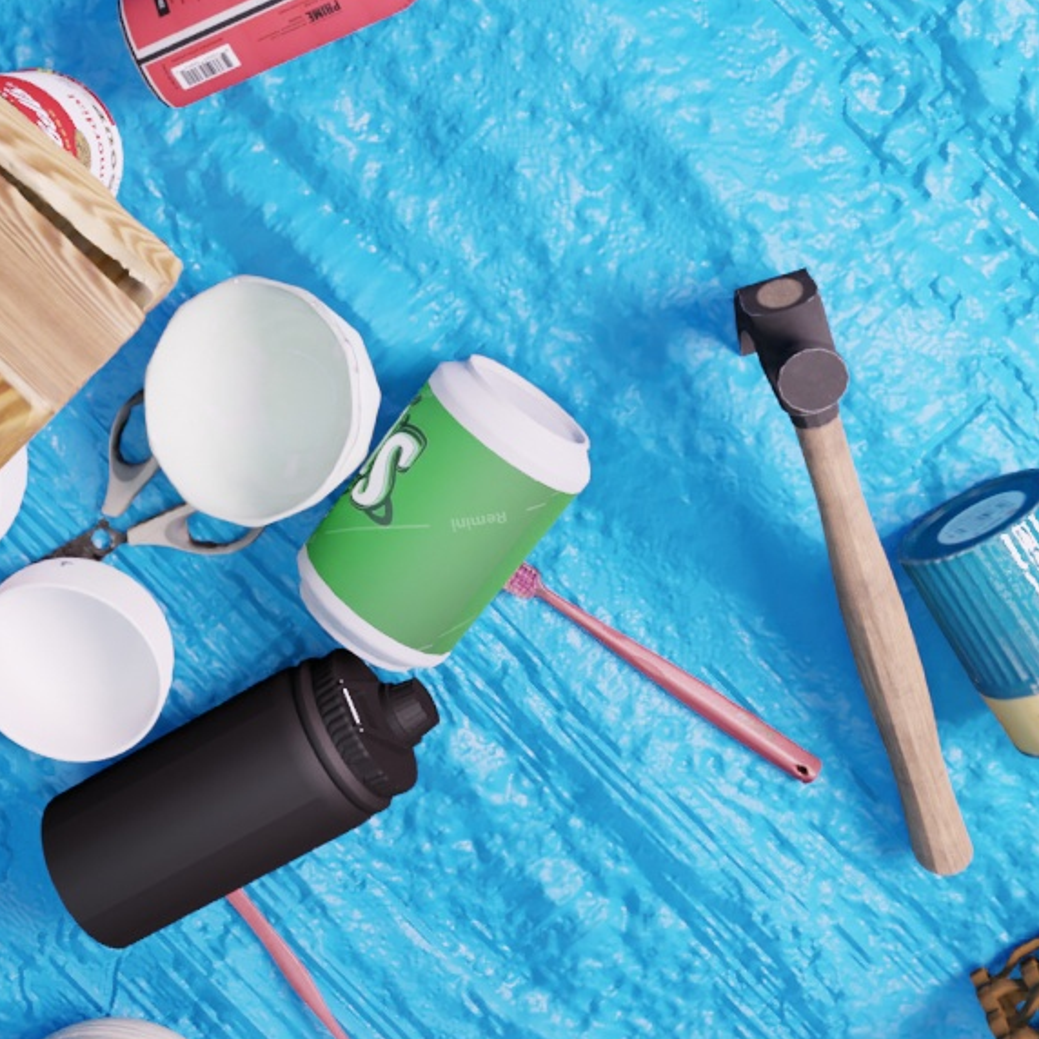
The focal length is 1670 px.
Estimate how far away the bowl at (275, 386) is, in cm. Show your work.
Edge pixels: (254, 275), (254, 528)
Real size across the view: about 12.1 cm
Apparent size = 528 - 275 = 253 px
Distance from the camera = focal length * real size / apparent size = 1670 * 12.1 / 253 = 79.9 cm
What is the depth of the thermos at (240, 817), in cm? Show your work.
Edge pixels: (57, 890), (428, 689)
Real size across the view: about 21.3 cm
Apparent size = sqrt((428 - 57)^2 + (890 - 689)^2) = 422 px
Distance from the camera = focal length * real size / apparent size = 1670 * 21.3 / 422 = 84.3 cm
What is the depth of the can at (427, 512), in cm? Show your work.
Edge pixels: (542, 391), (339, 643)
Real size across the view: about 15.4 cm
Apparent size = sqrt((542 - 339)^2 + (643 - 391)^2) = 324 px
Distance from the camera = focal length * real size / apparent size = 1670 * 15.4 / 324 = 79.4 cm
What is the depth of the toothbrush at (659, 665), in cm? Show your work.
Edge pixels: (513, 575), (816, 776)
Real size across the view: about 18.0 cm
Apparent size = sqrt((816 - 513)^2 + (776 - 575)^2) = 364 px
Distance from the camera = focal length * real size / apparent size = 1670 * 18.0 / 364 = 82.6 cm
